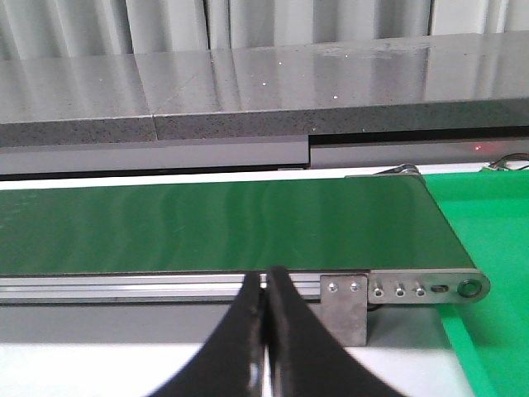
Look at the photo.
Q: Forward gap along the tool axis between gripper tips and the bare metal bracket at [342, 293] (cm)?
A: 15.4 cm.
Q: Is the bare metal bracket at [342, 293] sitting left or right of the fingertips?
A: Right.
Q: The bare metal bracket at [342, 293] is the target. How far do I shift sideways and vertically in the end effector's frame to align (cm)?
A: Right by 5.5 cm / down by 10.4 cm.
